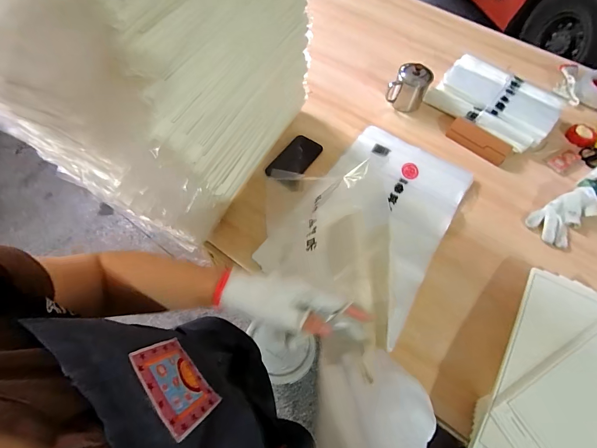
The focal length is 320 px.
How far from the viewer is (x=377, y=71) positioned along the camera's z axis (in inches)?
37.79

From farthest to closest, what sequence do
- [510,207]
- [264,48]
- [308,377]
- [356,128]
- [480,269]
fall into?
[308,377], [356,128], [510,207], [480,269], [264,48]

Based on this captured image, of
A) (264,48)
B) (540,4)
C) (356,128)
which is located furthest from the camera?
(540,4)

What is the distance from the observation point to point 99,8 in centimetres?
24.0

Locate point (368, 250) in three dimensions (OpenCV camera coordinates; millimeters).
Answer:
(96, 36, 430)

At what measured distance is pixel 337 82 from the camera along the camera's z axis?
93.5 cm

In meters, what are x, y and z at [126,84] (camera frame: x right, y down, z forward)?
(-0.165, -0.134, 0.303)

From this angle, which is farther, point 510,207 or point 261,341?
point 261,341

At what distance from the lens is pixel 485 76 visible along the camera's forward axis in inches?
33.51

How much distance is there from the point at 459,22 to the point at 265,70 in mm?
895

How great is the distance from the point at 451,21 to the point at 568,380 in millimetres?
1076

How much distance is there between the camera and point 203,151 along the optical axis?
455 mm

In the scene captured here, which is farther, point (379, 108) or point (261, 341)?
point (261, 341)

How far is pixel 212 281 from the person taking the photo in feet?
1.220

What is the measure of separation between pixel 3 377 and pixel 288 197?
0.548 meters

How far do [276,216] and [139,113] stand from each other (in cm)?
37.1

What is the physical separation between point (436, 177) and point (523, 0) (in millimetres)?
2225

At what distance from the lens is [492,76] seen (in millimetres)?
852

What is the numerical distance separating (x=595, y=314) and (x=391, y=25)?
998 mm

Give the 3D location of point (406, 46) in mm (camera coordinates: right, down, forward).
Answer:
(349, -576, 1022)

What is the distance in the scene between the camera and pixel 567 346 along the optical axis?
508 millimetres

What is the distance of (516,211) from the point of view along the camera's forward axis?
71.7cm

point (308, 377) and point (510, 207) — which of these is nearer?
point (510, 207)
